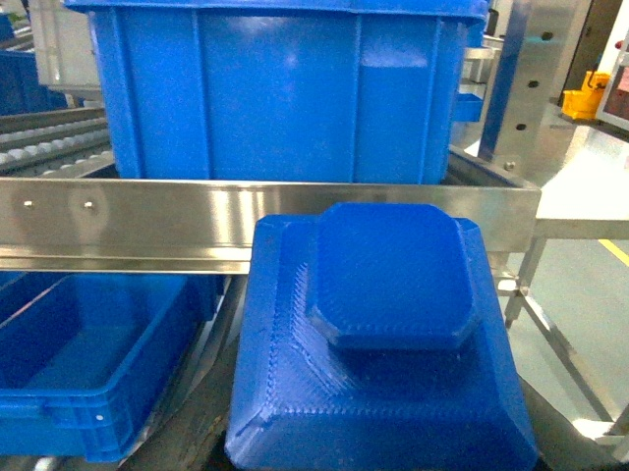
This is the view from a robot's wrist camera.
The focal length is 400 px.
Operator: camera-to-spot at pixel column 606, row 402 minus camera-to-spot at pixel column 213, row 72? A rough figure will do.
Robot: 70 centimetres
Operator: Work out how far the tall blue container at column 286, row 88 is from the shelf rail at column 148, row 221. A rough figure will do.
Robot: 18 centimetres
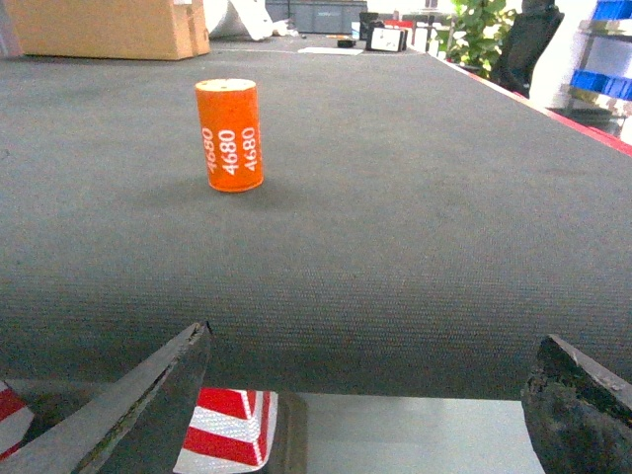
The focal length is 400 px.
Operator: Work out how far the spot at pixel column 240, row 261 is from the spot at pixel column 496, row 129. A rough figure will do.
Robot: 44 centimetres
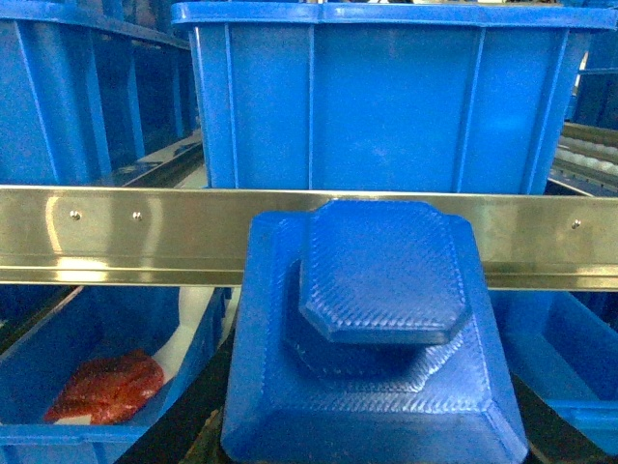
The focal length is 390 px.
Operator: Work out how far the spot at pixel column 402, row 82 is from the spot at pixel column 159, row 421. A rough figure will do.
Robot: 30 centimetres
